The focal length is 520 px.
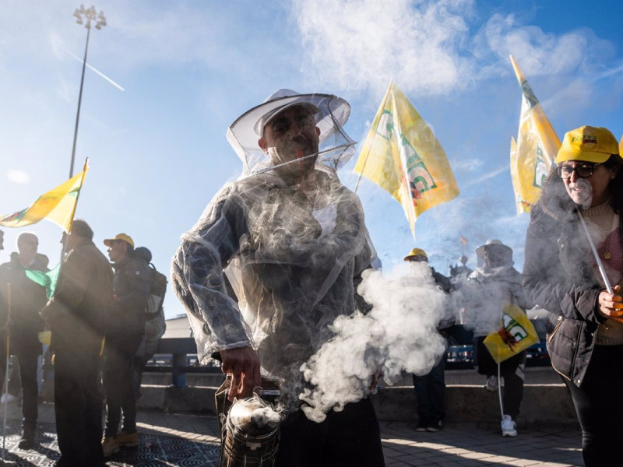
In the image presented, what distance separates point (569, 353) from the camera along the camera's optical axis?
2633 millimetres

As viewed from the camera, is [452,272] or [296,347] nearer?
[296,347]

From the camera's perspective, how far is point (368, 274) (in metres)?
2.49

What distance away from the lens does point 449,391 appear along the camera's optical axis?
6.23m

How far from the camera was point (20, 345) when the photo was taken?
572 cm

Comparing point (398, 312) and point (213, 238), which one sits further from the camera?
point (398, 312)

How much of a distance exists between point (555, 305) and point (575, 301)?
0.44 feet

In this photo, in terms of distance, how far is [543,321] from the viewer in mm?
5520

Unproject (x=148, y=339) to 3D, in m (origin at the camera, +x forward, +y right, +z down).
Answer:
(6.26, -1.98, 1.29)

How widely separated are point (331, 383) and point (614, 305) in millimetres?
1371

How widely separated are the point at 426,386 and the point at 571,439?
1513mm

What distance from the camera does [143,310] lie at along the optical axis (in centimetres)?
544

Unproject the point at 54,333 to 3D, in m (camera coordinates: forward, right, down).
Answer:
(4.24, -2.11, 0.82)

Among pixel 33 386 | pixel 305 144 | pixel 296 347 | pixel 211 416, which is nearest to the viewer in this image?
pixel 296 347

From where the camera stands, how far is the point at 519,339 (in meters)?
5.20

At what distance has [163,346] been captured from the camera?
27.1 feet

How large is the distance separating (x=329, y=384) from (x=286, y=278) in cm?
46

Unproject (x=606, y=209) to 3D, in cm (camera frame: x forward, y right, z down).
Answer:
(276, 158, -13)

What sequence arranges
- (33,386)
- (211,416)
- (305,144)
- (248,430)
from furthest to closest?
(211,416) > (33,386) > (305,144) > (248,430)

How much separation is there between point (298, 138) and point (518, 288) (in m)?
3.36

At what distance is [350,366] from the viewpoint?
85.0 inches

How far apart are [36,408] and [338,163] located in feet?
16.0

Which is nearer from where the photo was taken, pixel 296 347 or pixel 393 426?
pixel 296 347
